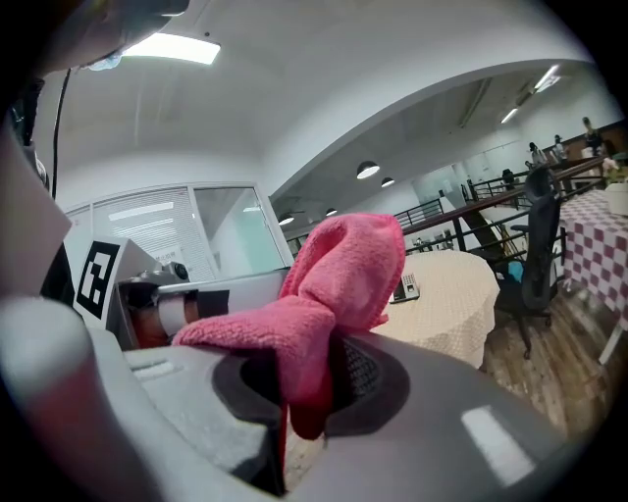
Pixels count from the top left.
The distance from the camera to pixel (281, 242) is 2295 millimetres.
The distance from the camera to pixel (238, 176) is 2004 millimetres.
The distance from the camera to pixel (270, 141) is 2140 millimetres.
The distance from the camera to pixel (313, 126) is 1637 millimetres.
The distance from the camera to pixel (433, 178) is 5572 millimetres.
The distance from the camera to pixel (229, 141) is 1978 millimetres.
